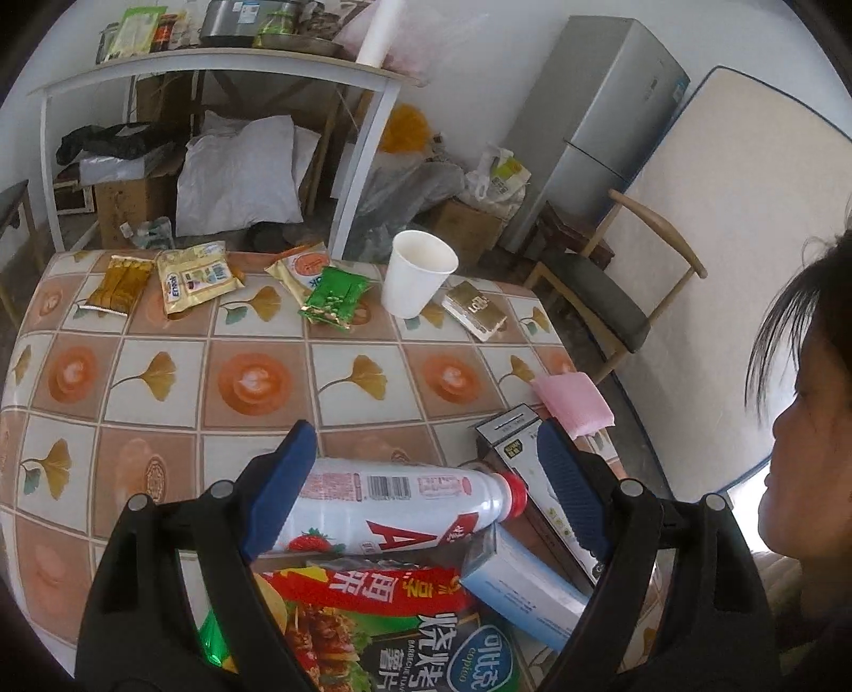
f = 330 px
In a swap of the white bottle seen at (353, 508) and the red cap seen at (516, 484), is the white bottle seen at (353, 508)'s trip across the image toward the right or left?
right

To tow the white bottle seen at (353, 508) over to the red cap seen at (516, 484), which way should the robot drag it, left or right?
right

